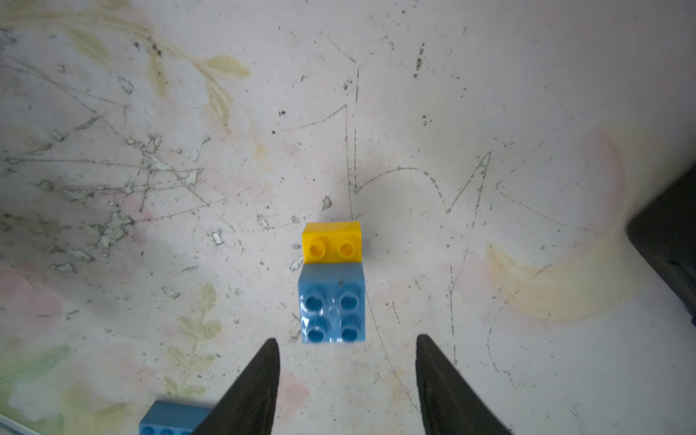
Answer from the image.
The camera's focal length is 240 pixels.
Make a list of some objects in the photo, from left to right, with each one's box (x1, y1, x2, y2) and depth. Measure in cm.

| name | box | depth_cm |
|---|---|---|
| blue toy brick | [298, 262, 365, 343] | 11.4 |
| yellow toy brick | [302, 221, 362, 264] | 12.9 |

